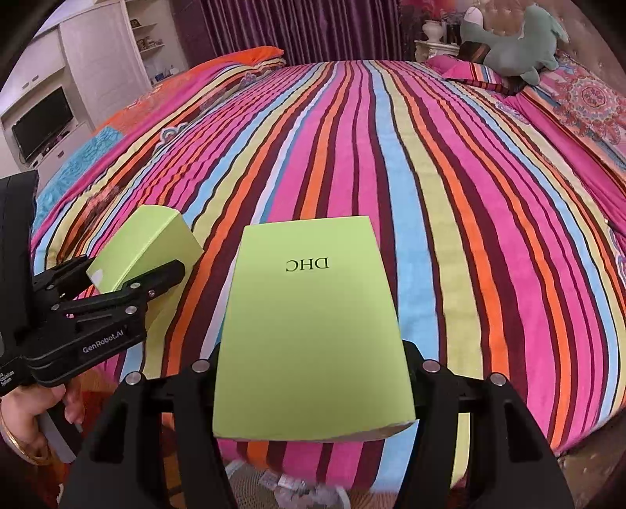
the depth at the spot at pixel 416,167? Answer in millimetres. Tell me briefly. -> Around 276 millimeters.
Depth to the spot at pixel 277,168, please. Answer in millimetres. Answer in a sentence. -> The depth is 319 millimeters.
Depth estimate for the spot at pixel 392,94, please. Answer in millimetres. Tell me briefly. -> Estimated at 489 millimeters.
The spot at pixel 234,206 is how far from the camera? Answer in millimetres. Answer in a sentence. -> That's 284 millimeters.
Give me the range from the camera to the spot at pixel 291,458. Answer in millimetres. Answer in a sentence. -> The spot at pixel 291,458 sits about 126 millimeters away.
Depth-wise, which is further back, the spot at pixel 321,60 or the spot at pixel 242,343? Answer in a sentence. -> The spot at pixel 321,60, it's more distant.
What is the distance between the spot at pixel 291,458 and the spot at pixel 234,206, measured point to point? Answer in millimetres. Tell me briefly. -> Roughly 274 millimeters in a straight line.
